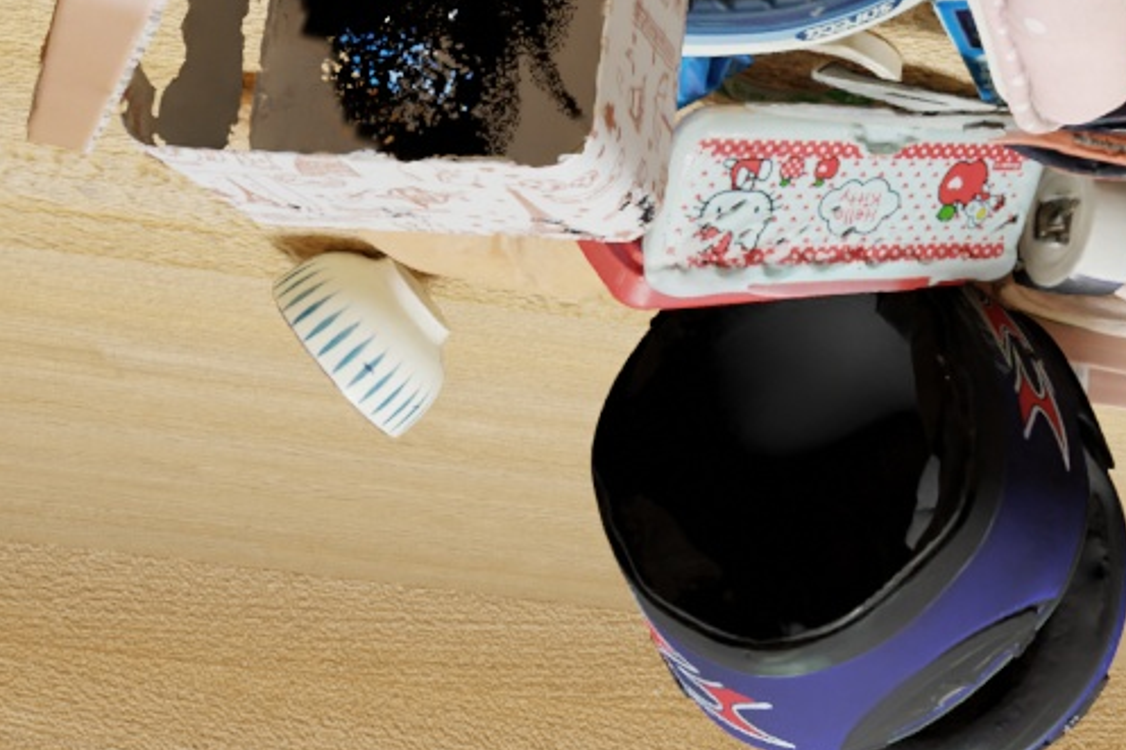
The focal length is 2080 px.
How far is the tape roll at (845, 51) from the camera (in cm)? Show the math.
Edges: (710, 96), (903, 73)
Actual span ≈ 8.2 cm
Span in the image = √((903 - 710)² + (96 - 73)²) = 194 px
Depth = focal length · actual span / span in the image = 2080 · 8.2 / 194 = 87.9 cm
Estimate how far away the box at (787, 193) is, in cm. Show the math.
Edges: (587, 243), (1029, 211)
Actual span ≈ 18.9 cm
Span in the image = √((1029 - 587)² + (243 - 211)²) = 443 px
Depth = focal length · actual span / span in the image = 2080 · 18.9 / 443 = 88.7 cm
